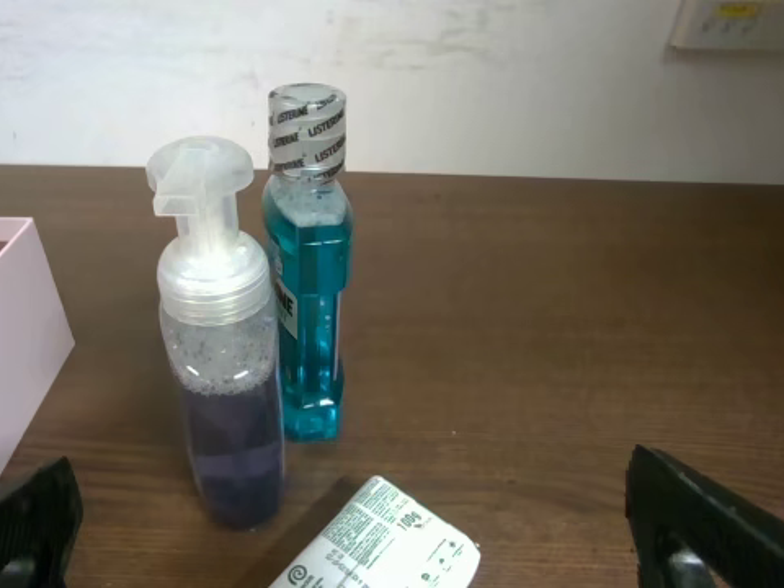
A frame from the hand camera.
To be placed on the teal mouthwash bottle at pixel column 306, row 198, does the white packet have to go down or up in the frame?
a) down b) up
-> b) up
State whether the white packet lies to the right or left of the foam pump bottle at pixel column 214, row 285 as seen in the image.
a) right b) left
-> a) right
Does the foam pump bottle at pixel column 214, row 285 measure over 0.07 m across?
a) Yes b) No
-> b) No
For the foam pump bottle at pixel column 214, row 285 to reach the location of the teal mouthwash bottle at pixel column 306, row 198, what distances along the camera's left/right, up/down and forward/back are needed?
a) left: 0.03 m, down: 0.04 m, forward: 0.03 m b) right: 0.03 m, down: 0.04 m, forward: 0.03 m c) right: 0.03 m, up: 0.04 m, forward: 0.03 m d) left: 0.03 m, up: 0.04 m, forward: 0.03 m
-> c) right: 0.03 m, up: 0.04 m, forward: 0.03 m
